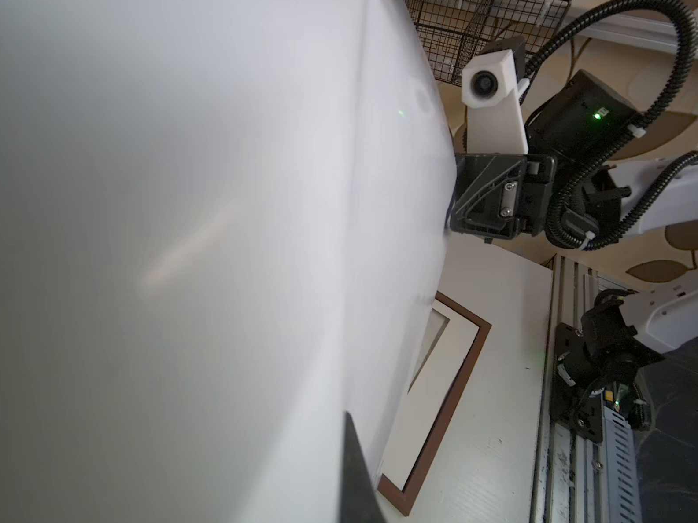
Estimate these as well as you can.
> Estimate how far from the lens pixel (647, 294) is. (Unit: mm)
431 millimetres
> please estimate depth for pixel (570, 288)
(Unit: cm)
68.6 centimetres
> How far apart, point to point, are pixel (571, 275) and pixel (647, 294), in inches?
11.9 inches
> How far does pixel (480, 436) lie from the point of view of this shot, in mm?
454 millimetres
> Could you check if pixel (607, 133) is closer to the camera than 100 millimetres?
nope
